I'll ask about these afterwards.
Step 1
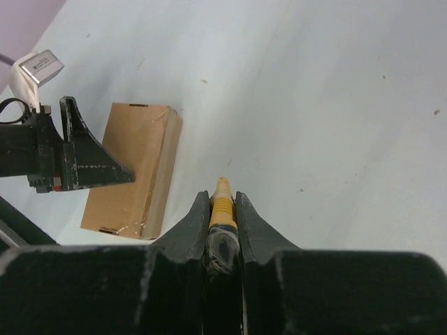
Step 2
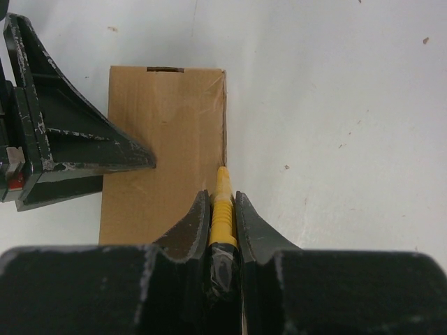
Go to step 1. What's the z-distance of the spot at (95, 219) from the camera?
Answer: Approx. 35.7 cm.
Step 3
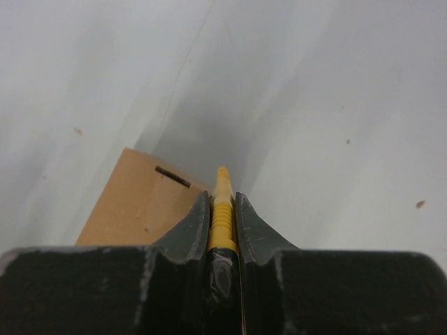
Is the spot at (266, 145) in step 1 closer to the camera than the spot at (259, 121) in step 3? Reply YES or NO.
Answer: NO.
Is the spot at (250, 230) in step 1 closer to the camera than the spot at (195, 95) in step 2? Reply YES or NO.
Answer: YES.
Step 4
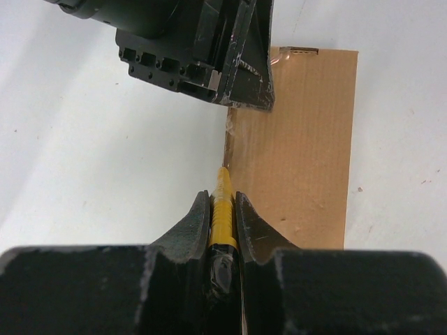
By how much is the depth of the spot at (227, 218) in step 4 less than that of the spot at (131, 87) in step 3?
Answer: 16.2 cm.
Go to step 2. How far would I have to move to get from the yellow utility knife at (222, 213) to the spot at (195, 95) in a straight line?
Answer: Approx. 13.0 cm.
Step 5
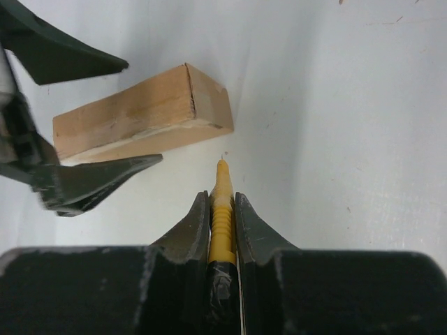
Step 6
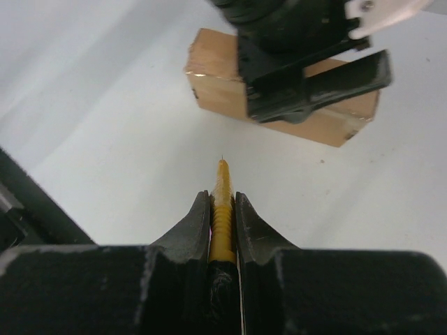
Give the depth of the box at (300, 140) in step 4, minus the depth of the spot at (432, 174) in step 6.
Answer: -9.6 cm.
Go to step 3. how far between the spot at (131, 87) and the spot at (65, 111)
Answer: Approx. 7.3 cm.
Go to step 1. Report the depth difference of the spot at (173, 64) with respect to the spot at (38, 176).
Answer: Approx. 14.9 cm.
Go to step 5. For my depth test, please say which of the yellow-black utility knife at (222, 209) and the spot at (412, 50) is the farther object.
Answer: The spot at (412, 50).
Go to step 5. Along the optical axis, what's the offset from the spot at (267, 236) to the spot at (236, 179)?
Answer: Approx. 22.8 cm.
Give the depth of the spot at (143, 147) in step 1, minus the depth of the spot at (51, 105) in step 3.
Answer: 8.5 cm.
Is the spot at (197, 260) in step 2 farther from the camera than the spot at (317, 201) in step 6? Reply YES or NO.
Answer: NO.
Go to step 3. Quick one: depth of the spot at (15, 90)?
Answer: Approx. 28.9 cm.
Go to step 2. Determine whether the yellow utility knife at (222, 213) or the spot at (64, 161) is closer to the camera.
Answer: The yellow utility knife at (222, 213).
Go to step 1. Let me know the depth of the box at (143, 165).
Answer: Approx. 36.4 cm.
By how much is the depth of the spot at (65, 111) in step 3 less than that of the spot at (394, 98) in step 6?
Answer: 5.4 cm.
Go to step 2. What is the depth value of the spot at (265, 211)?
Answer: Approx. 25.8 cm.
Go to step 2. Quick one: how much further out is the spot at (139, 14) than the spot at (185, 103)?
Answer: Approx. 6.7 cm.
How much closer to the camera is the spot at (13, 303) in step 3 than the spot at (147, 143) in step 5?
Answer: 26.4 cm.
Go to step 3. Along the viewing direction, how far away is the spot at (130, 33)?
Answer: Approx. 28.2 cm.
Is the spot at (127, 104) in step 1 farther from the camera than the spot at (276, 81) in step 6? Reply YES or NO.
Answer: YES.
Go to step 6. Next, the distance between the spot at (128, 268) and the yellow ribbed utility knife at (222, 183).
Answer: Approx. 11.6 cm.
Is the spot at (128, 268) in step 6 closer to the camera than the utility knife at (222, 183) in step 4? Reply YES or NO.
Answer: YES.
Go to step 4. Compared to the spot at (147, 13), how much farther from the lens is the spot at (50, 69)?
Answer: Approx. 16.6 cm.
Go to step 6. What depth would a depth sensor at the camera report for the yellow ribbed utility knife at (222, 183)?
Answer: Approx. 14.9 cm.
